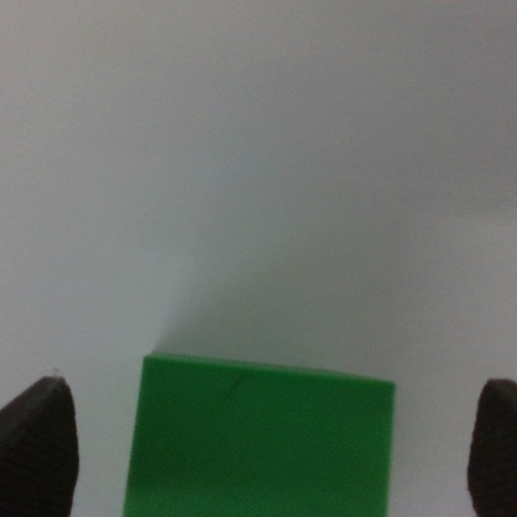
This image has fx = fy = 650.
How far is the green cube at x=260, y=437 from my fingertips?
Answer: about 1.7 cm
